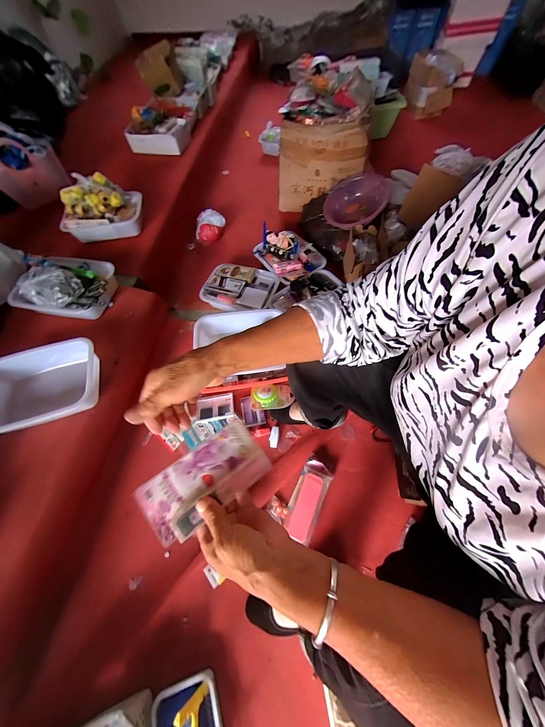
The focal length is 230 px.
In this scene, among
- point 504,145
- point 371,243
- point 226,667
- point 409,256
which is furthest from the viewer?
point 504,145

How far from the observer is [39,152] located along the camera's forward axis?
93.6 cm

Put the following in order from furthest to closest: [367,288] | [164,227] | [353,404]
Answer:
[164,227] > [353,404] > [367,288]

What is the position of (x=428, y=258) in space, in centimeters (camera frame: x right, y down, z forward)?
(13.8, -9.2, 20.6)

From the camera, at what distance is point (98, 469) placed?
66.0 cm

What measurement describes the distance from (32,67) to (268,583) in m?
2.347

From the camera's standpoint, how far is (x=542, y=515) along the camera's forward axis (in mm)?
154

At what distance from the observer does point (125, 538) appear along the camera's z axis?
0.640m

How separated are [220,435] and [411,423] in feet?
0.784

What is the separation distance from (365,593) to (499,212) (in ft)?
1.058

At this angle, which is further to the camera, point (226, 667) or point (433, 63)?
point (433, 63)

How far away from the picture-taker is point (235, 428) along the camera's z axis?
1.033 ft

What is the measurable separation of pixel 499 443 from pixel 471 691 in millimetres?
176

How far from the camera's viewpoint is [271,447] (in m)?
0.711

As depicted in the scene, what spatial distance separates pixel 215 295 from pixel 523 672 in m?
0.960

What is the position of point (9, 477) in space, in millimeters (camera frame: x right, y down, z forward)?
(-661, 288, 586)

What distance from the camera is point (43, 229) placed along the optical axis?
108.9 centimetres

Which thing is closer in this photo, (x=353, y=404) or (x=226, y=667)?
(x=353, y=404)

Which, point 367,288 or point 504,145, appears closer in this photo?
point 367,288

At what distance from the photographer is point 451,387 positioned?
0.710ft

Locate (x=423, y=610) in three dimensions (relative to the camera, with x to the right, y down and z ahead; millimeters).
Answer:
(134, 219, 207)

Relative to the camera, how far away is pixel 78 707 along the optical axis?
19.21 inches

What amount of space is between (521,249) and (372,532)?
690 millimetres
